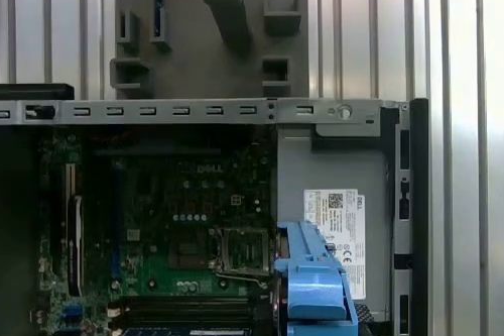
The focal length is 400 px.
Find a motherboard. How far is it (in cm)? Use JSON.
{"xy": [158, 227], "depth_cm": 41.8}
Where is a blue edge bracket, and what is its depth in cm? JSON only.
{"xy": [322, 316], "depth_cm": 12.1}
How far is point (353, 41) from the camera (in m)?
0.441
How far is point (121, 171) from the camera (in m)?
0.418
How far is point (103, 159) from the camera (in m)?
0.390
